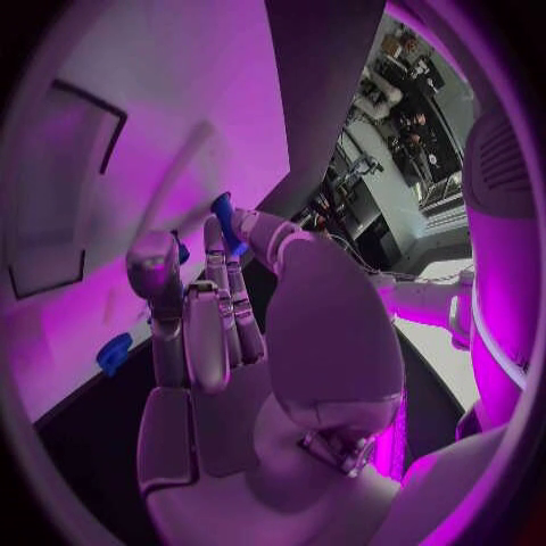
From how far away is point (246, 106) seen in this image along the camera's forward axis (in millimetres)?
74

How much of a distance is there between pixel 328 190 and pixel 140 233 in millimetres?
564

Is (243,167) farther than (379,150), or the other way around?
(379,150)

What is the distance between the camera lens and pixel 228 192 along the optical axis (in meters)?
0.131

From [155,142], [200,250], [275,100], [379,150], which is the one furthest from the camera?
[379,150]

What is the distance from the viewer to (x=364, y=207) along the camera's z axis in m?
1.195

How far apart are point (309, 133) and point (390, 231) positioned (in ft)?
10.280

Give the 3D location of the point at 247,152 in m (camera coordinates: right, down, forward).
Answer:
(-0.018, -0.079, 0.112)

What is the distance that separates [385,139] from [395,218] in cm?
114.9

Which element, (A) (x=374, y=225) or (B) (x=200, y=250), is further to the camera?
(A) (x=374, y=225)

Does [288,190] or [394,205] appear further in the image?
[394,205]

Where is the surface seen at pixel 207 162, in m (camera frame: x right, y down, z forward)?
(-0.041, -0.058, 0.086)

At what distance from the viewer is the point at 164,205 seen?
80 millimetres

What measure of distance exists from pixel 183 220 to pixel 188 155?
47 mm

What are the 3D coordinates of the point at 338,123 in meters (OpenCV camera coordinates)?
(0.107, -0.186, 0.182)

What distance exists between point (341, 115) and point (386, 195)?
9.574 ft

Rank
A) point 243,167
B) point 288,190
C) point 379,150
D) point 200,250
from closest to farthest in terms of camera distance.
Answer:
1. point 243,167
2. point 200,250
3. point 288,190
4. point 379,150

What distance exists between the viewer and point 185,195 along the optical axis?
91 millimetres

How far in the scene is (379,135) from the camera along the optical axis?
71.02 inches

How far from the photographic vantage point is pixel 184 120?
0.178 ft

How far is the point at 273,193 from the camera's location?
239mm

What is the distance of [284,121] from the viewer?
111 mm

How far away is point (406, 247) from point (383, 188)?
1.008m
